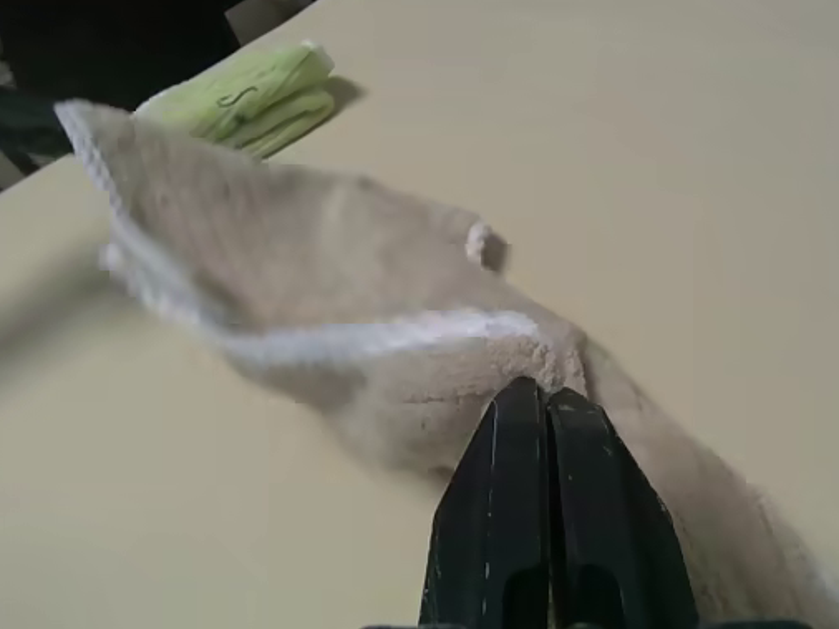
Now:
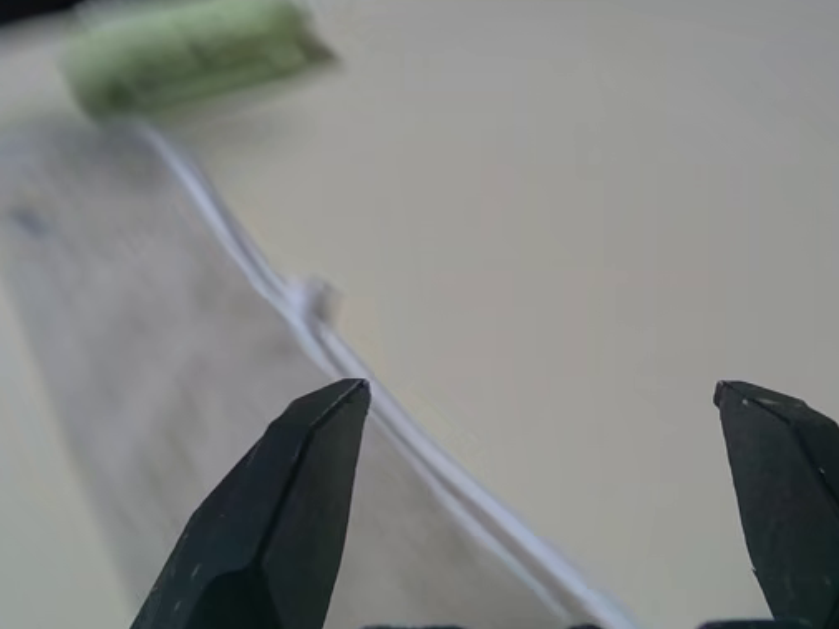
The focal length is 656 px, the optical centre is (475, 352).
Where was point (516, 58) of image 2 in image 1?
[542, 66]
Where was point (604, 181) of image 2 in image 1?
[651, 161]
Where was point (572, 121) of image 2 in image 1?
[609, 111]
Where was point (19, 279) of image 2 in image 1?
[158, 379]
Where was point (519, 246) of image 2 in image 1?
[583, 244]
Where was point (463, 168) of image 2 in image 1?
[514, 184]
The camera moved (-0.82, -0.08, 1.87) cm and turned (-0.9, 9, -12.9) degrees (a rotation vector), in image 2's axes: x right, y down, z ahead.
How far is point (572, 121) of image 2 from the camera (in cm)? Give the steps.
In image 1: (609, 111)
Lens distortion: small
Without the rotation = (609, 111) rotated by (0.9, -9, 12.9) degrees = (556, 130)
Disparity in x = 556 − 572 = -16 px
Pixels from centre = 556 − 475 = 81 px
Depth = (focal length × move right − pixels from centre × move ahead) ÷ disparity = (656 × (-0.82) − 81 × 1.87) ÷ (-16) = (-537.92 − 151.47) ÷ (-16) = -689.39 ÷ (-16) = 43.1 cm
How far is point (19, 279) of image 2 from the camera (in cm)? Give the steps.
In image 1: (158, 379)
Lens distortion: too large to triangulate
Estimated depth ≈ 33.9 cm
